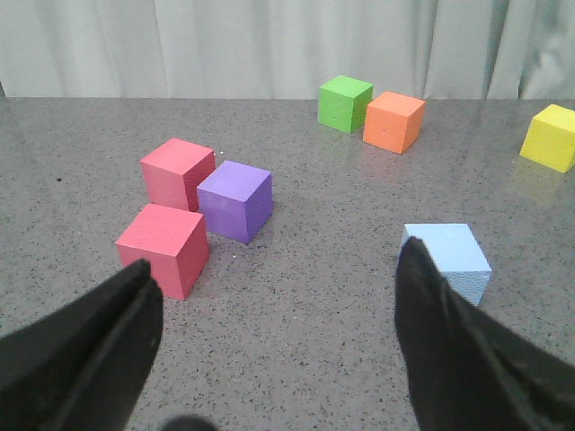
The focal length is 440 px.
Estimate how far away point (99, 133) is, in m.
0.683
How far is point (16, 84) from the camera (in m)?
0.780
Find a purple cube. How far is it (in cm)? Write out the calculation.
Position in the image: (234, 197)
Edges: (224, 235), (244, 165)
Size in pixels = √((244 − 224)² + (235 − 165)²) = 73 px
Actual size ≈ 8.1 cm
Distance from the camera = focal length × actual size ÷ size in pixels = 440 × 8.1 ÷ 73 = 48.8 cm
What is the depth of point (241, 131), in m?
0.685
